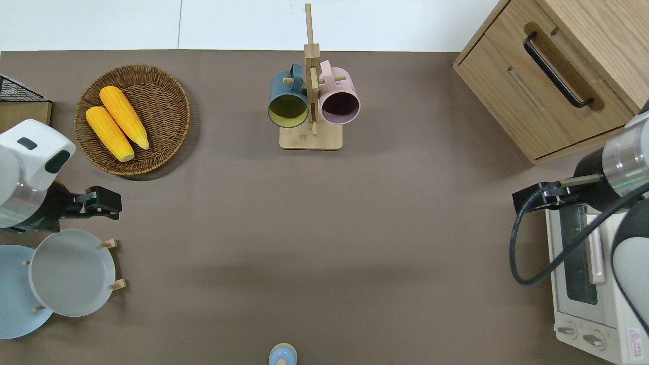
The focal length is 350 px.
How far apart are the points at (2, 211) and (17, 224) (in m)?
0.06
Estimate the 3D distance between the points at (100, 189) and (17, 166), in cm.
12.3
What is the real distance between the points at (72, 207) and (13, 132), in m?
0.12
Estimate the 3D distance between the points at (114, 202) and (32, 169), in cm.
15.2
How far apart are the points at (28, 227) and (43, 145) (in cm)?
11.4
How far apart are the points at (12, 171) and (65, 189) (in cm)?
10.5
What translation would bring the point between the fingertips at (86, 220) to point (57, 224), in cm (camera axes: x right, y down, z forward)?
-4.1, 0.5, -1.0
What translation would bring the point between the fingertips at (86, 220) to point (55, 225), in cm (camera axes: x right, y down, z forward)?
-4.0, 0.6, -1.5
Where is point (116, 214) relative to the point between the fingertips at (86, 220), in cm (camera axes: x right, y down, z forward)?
5.4, -1.1, -0.9
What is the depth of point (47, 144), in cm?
40.9
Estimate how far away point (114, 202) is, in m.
0.54
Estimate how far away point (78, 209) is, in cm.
49.6
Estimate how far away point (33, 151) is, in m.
0.40
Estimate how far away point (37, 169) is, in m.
0.39
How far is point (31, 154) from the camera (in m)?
0.40
